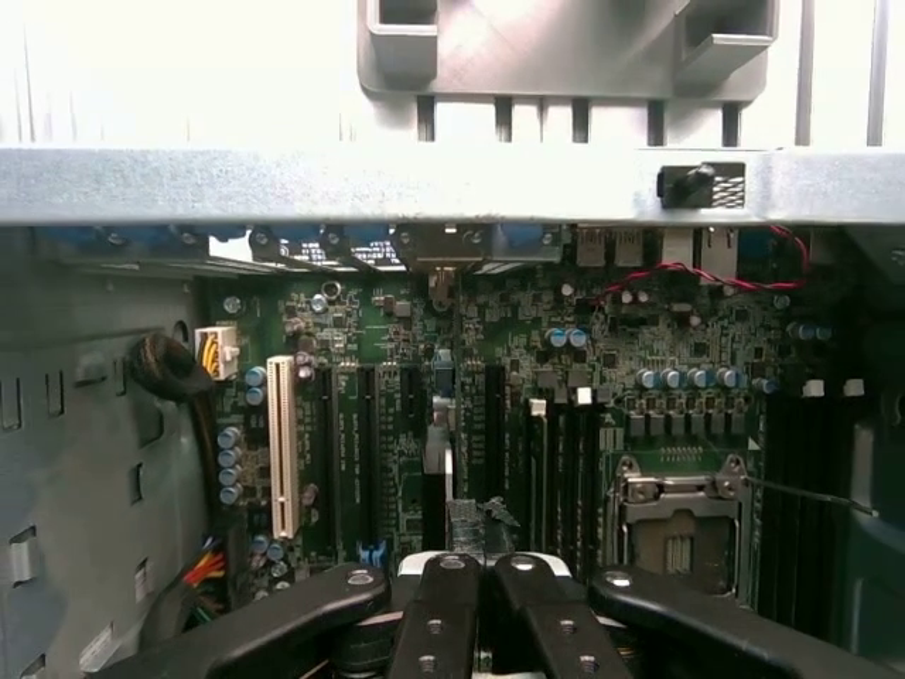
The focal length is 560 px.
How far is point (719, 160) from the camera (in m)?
0.121
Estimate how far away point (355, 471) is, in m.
0.275
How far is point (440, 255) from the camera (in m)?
0.160
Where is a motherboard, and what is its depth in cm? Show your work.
Location: (580, 396)
Endpoints: (218, 411), (763, 415)
Size in the image = √((763 − 218)² + (415 − 411)²) = 545 px
Real size ≈ 27.2 cm
Distance = focal length × real size / size in the image = 560 × 27.2 / 545 = 27.9 cm
